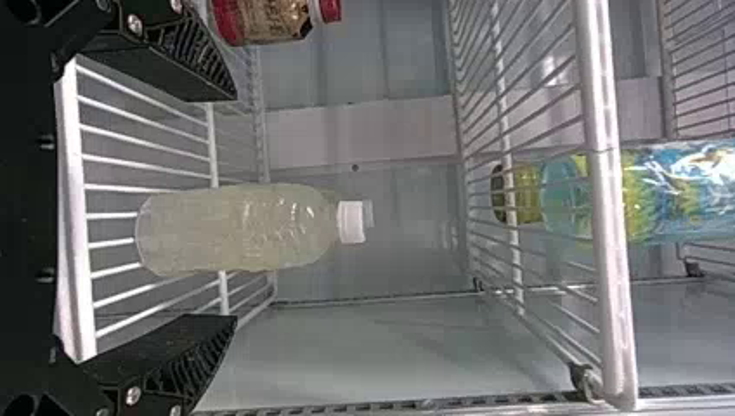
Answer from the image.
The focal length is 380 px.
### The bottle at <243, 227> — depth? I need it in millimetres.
249 mm

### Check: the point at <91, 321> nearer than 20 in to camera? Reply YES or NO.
YES

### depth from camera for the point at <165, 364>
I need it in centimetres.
13.4 cm

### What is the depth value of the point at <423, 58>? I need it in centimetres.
54.4 cm

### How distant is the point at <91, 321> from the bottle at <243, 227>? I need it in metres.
0.095 m

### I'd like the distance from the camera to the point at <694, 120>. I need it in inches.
19.4 in

